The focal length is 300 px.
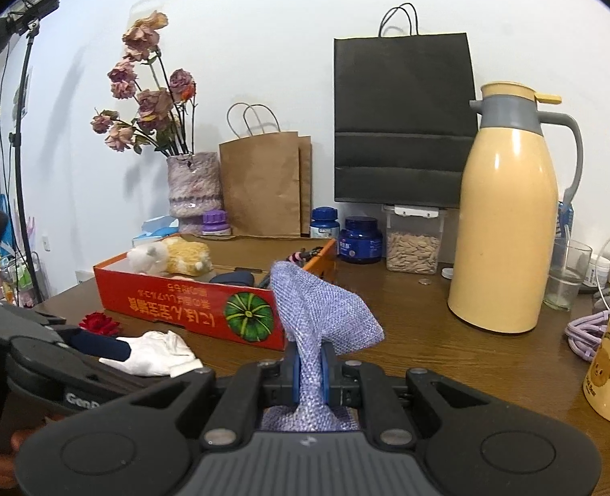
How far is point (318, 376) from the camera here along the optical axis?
0.349ft

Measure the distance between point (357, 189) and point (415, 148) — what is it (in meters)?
0.124

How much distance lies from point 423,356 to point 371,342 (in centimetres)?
14.9

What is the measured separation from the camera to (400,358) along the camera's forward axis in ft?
0.908

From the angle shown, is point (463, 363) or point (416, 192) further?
point (416, 192)

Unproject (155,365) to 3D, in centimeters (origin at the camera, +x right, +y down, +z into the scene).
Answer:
(-14.8, 11.2, 25.1)

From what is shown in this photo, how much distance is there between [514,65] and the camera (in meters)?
0.422

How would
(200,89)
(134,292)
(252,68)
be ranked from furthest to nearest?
(200,89) → (252,68) → (134,292)

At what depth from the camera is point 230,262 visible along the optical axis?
556 mm

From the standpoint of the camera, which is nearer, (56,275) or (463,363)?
(463,363)

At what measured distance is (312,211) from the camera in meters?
0.617

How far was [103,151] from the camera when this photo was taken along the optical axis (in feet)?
2.841

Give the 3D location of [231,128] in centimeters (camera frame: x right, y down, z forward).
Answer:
(-18.0, -29.7, 68.2)

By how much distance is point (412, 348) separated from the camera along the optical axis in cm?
29.2

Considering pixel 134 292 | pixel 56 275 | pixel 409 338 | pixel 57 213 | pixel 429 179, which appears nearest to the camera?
pixel 409 338

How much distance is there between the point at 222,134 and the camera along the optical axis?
2.277 ft

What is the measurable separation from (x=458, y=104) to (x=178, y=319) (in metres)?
0.524

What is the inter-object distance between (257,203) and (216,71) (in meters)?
0.391

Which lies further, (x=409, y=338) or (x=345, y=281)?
(x=345, y=281)

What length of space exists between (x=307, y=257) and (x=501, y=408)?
0.345 metres

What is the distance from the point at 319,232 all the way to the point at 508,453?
567mm

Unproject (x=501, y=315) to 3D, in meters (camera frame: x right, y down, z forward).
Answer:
(0.235, 0.074, 0.295)

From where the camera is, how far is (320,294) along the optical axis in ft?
0.556
